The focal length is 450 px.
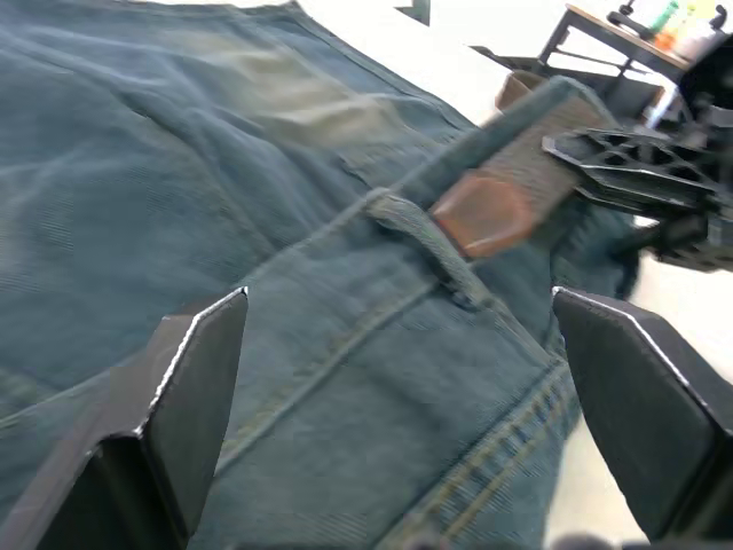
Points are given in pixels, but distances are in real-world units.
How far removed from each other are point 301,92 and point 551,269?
0.195 meters

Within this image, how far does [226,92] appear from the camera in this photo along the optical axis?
25.5cm

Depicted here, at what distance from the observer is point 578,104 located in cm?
22.3

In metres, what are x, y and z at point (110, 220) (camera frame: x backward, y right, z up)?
(-0.159, -0.091, 0.020)

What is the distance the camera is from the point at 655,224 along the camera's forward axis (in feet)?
0.743

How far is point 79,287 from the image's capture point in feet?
0.453

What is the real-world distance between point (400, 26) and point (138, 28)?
1.152 ft

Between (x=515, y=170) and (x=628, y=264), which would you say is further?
(x=628, y=264)

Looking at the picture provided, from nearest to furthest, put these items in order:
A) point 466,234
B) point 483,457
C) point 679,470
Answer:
point 679,470 < point 483,457 < point 466,234

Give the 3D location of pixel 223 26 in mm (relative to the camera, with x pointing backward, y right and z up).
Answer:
(-334, -107, 186)

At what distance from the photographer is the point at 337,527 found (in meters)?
0.109

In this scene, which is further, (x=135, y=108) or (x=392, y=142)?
(x=392, y=142)

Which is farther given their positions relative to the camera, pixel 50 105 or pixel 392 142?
pixel 392 142

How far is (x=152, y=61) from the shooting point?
9.70 inches

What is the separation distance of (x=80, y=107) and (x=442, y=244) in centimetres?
16.7

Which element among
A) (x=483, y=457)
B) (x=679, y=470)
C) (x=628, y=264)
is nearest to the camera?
(x=679, y=470)

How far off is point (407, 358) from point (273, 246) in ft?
0.230

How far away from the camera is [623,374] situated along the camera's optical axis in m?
0.075

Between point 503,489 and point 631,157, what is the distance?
0.158 meters

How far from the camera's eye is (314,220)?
19.6 cm

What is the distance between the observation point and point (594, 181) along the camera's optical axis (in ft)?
0.660

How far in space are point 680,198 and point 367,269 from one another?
0.151 meters

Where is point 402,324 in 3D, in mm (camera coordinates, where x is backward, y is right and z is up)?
(-146, 11, -16)
